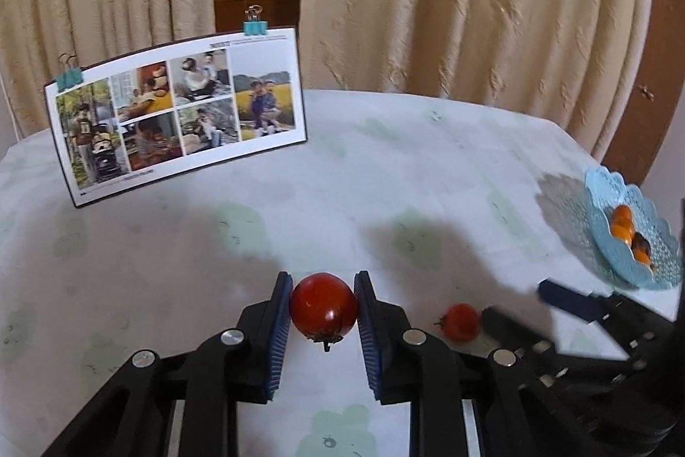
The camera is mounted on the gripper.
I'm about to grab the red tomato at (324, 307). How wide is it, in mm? 26mm
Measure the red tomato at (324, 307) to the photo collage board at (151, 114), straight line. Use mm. 274mm
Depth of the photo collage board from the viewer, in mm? 265mm
